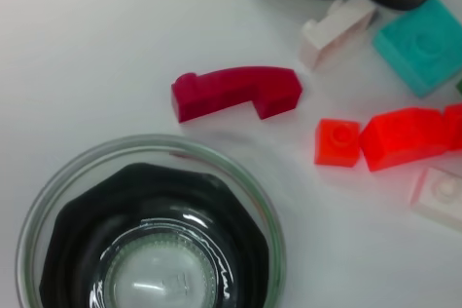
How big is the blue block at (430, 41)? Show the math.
Physical size ≈ 3.2 cm
Endpoints: (397, 72), (456, 19)
Apparent size = √((456 − 397)² + (72 − 19)²) = 79 px
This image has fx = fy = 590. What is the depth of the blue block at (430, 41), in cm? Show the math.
Distance = focal length × physical size / apparent size = 590 × 3.2 / 79 = 23.9 cm
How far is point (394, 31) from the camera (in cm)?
23.8
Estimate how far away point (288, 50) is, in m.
0.244
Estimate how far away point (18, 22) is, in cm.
23.9
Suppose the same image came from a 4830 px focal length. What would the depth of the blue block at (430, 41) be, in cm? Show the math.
Distance = focal length × physical size / apparent size = 4830 × 3.2 / 79 = 195.6 cm
